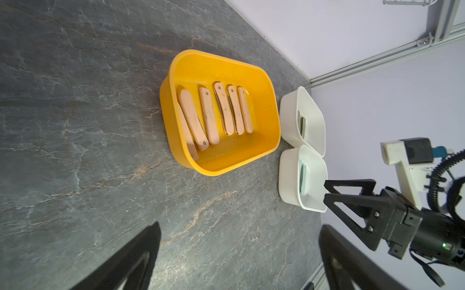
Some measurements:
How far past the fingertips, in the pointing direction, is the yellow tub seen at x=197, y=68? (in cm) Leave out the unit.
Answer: 22.5
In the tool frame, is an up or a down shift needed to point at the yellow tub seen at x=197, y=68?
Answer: up
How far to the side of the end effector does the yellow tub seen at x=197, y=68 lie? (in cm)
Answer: 5.9 to the left
